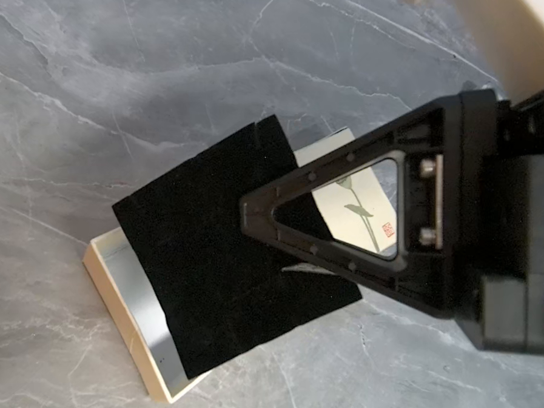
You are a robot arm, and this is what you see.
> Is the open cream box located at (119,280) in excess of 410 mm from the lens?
no
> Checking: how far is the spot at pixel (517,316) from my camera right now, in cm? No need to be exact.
The camera is 12 cm from the spot at pixel (517,316).
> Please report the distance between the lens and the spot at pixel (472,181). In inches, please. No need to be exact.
About 5 in from the camera.
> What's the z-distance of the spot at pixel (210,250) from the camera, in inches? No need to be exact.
I'd estimate 7 in.
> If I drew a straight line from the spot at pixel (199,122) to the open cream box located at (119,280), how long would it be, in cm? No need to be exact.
Roughly 14 cm in a straight line.
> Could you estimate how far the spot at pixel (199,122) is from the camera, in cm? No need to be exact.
About 29 cm from the camera.
